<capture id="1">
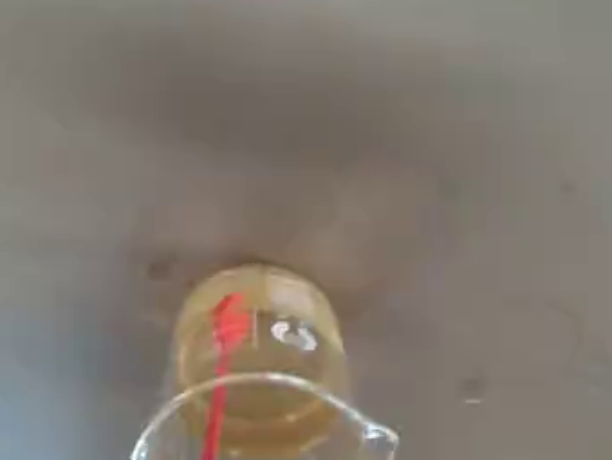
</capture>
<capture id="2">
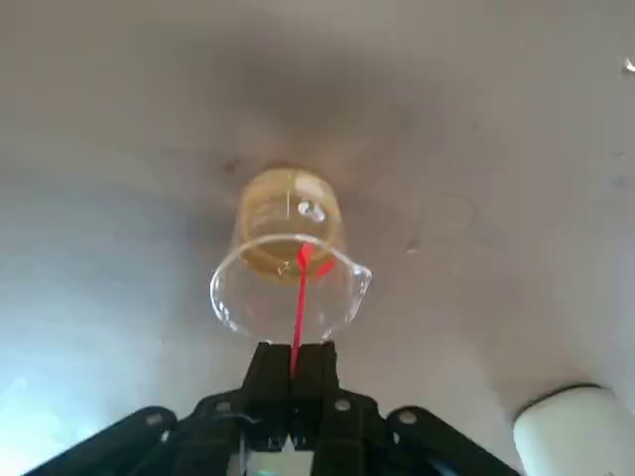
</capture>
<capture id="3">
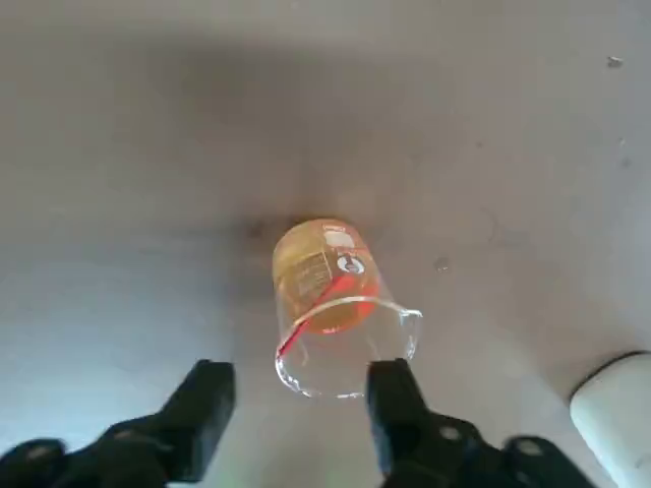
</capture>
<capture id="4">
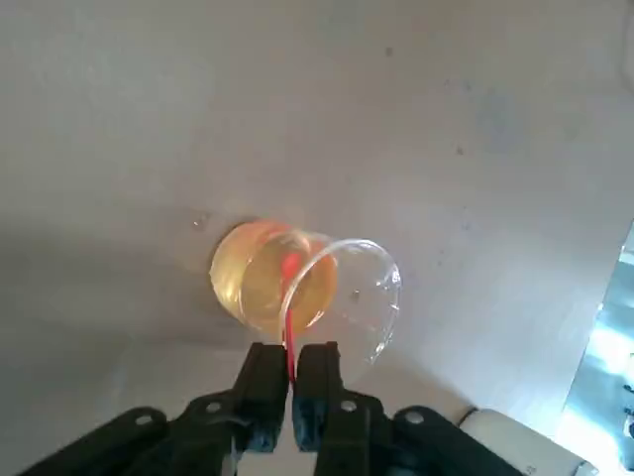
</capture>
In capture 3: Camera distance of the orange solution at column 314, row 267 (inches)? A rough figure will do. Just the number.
9
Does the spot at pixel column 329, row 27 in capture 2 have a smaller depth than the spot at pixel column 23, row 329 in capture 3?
Yes.
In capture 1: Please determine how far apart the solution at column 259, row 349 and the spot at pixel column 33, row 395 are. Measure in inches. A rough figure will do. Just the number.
5
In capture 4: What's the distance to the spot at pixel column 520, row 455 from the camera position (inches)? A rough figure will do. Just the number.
16
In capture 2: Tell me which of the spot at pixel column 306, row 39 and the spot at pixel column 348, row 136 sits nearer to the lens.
spot at pixel column 306, row 39
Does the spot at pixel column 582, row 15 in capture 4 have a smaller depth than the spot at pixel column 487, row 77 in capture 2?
No.
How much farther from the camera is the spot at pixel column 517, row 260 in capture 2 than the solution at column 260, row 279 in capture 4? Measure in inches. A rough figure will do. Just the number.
4
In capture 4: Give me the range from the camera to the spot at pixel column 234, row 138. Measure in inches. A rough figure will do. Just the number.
9
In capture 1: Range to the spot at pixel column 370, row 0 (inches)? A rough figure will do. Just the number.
10
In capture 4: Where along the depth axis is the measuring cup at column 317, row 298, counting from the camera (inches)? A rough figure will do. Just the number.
10
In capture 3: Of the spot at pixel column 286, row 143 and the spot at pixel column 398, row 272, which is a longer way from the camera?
spot at pixel column 398, row 272
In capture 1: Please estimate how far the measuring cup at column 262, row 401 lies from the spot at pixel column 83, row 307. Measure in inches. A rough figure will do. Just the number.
4
